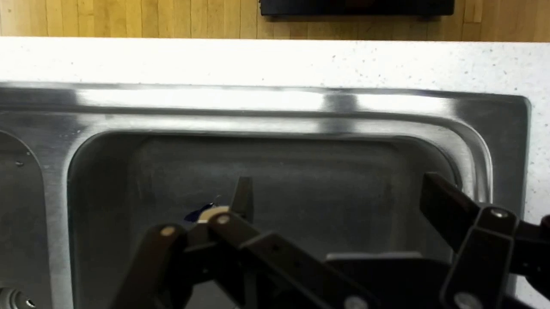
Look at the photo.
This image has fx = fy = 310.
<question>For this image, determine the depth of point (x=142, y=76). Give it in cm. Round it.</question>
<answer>Around 28cm.</answer>
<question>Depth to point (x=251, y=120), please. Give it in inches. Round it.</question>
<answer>Roughly 11in.</answer>
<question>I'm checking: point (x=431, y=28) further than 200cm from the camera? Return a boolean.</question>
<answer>False</answer>
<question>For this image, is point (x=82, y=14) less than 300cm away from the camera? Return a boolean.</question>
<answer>True</answer>
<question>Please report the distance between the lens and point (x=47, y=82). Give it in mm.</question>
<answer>Looks like 282mm.</answer>
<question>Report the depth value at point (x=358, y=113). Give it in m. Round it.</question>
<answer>I'd estimate 0.27m.</answer>
